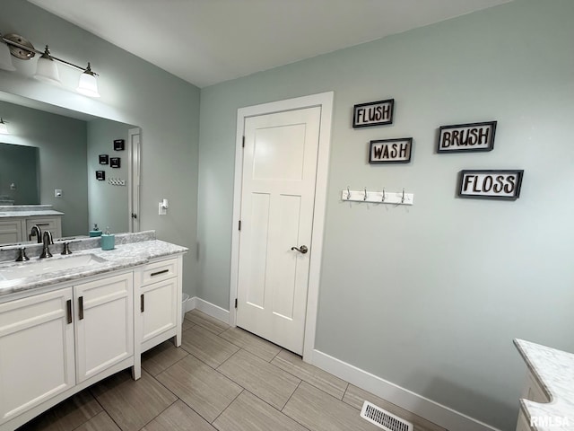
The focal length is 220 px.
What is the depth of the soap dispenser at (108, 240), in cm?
180.5
